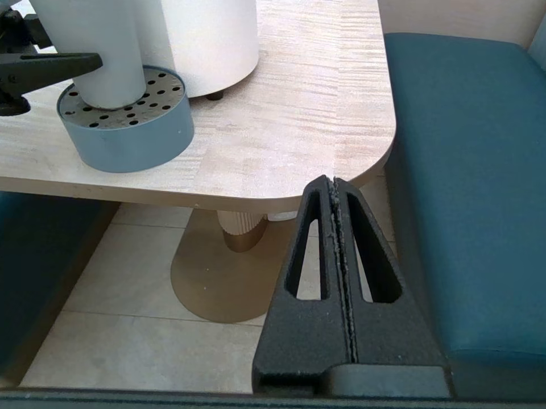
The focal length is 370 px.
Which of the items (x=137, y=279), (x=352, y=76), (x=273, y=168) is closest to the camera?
(x=273, y=168)

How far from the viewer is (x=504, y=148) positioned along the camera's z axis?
0.777 metres

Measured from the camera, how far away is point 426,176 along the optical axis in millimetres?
737

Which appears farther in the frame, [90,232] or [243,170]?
[90,232]

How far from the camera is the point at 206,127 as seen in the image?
398 millimetres

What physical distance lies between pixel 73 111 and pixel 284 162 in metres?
0.203

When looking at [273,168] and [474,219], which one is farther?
[474,219]

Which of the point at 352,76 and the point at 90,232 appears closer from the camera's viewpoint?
the point at 352,76

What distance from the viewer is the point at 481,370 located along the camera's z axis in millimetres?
542

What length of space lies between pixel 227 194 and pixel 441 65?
3.273 ft

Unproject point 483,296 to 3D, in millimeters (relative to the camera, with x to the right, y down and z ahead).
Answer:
(327, 144, 541)

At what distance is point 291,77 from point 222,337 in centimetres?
70.2

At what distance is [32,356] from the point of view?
2.970 ft

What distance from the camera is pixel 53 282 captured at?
0.933 metres

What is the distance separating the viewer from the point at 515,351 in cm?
50.1

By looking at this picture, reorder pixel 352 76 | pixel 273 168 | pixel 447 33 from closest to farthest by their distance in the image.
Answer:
pixel 273 168 → pixel 352 76 → pixel 447 33

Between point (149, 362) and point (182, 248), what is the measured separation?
330 mm

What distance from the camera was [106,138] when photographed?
33.0cm

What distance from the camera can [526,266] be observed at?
57.1 cm

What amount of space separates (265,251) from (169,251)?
295 millimetres

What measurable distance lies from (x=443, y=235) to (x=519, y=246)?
12.7 cm

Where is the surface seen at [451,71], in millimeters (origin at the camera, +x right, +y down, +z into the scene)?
(523, -391, 1026)

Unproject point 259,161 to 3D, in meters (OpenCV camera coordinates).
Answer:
(-0.013, -0.042, 0.354)
